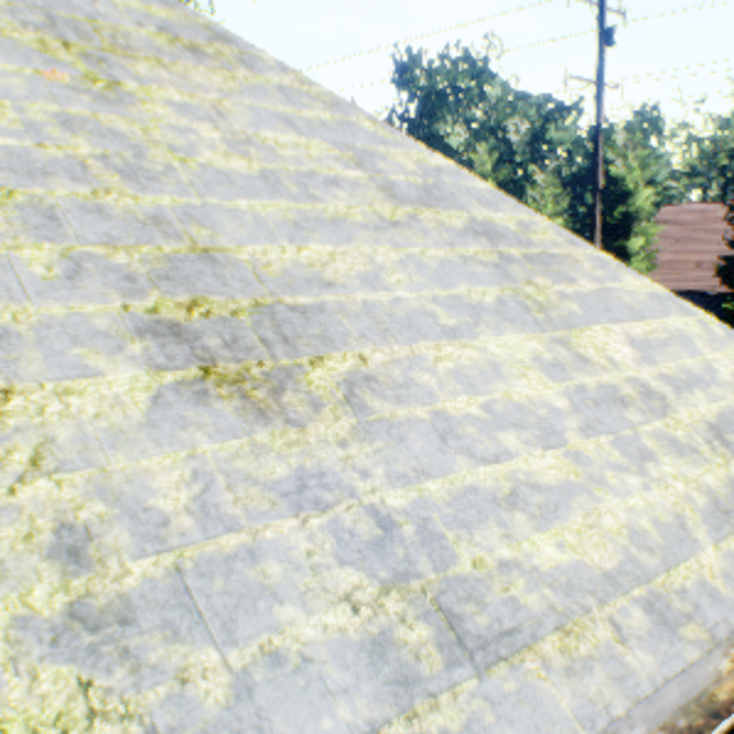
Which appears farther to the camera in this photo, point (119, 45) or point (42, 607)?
point (119, 45)

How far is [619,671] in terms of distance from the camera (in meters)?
2.66

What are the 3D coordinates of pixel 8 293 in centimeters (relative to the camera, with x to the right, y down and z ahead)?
(-123, -25, 279)

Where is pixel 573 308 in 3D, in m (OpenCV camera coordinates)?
(1.23, -0.34, 4.60)

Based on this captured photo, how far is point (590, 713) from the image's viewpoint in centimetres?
247

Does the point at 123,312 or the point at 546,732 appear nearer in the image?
the point at 546,732

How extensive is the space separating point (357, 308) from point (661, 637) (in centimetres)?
188

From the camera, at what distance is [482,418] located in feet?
11.2

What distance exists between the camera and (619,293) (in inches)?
199

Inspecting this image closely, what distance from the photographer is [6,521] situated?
7.08 feet

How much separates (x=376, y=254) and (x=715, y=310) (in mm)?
35283

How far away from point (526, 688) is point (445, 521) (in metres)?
0.65

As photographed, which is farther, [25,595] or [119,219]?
[119,219]

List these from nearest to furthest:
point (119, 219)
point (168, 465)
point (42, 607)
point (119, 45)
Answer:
point (42, 607), point (168, 465), point (119, 219), point (119, 45)

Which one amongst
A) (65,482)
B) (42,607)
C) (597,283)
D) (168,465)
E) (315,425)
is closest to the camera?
(42,607)

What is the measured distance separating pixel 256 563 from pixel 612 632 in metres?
1.34

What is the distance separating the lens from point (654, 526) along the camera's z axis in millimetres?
3355

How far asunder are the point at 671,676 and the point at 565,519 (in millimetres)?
697

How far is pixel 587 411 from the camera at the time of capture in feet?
12.5

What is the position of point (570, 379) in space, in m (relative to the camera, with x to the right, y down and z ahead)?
(1.06, 0.07, 3.98)

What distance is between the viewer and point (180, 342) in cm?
297

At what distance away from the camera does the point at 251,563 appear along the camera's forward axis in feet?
7.79

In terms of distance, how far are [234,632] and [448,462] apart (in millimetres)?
1198
